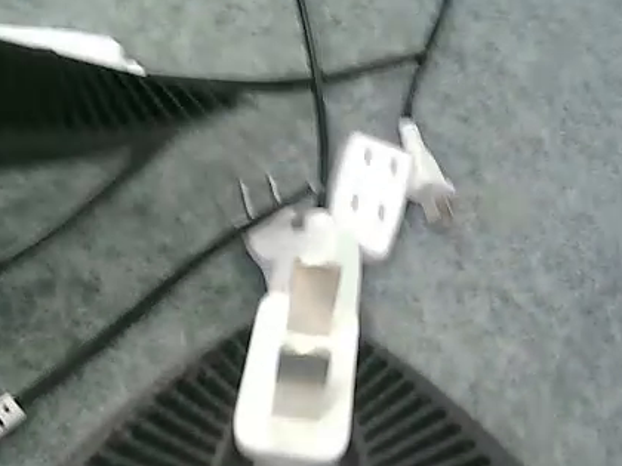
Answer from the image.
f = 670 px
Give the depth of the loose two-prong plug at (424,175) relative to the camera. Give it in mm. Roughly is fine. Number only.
293

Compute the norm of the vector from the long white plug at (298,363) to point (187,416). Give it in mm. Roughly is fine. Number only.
18

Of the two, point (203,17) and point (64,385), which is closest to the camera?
point (64,385)

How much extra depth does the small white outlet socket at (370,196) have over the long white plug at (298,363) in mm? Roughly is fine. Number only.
174

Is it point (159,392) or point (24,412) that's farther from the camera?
point (24,412)

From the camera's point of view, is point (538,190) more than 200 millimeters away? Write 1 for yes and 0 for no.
1

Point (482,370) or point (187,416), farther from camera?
point (482,370)

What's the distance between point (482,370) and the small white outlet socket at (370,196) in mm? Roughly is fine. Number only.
88

